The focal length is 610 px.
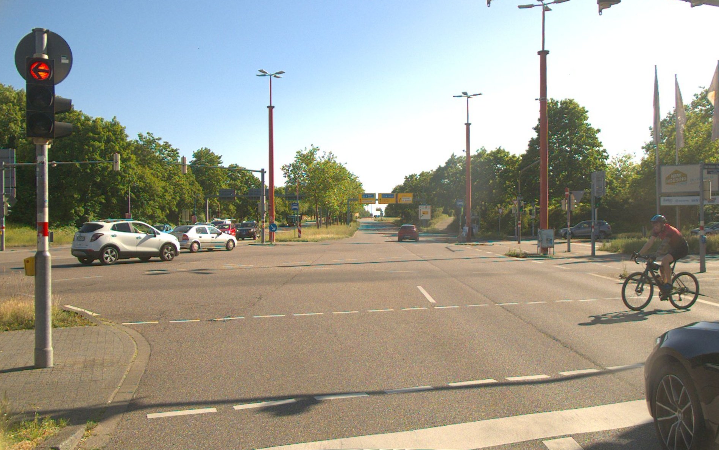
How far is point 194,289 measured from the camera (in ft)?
47.6

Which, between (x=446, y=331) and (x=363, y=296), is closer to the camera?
(x=446, y=331)

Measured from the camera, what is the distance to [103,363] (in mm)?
6899

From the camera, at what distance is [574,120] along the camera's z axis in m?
64.4

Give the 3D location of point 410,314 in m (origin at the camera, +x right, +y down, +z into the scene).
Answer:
(0.90, 1.49, 10.75)

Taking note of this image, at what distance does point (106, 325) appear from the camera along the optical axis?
9.52m

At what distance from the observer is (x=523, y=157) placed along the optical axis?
68.0 metres

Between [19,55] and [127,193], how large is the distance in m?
71.1

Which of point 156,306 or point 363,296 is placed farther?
point 363,296

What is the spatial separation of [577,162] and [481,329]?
62043 millimetres

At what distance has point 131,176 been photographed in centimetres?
6849

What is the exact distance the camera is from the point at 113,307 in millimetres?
11492

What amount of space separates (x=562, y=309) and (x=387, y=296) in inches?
144

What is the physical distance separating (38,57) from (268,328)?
4.68 metres

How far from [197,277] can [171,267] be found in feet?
13.5

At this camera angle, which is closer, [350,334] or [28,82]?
[28,82]

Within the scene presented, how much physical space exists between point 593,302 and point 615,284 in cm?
389

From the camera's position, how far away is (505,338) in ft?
27.8

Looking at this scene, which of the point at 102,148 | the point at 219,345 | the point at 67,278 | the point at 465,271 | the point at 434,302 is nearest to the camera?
the point at 219,345

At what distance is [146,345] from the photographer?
313 inches

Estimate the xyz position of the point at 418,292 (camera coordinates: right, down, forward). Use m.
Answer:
(1.34, 1.46, 13.97)

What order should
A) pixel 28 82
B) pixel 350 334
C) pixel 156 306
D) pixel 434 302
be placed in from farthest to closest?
pixel 434 302 → pixel 156 306 → pixel 350 334 → pixel 28 82

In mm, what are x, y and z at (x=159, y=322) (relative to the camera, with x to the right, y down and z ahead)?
(-3205, 1484, 9817)
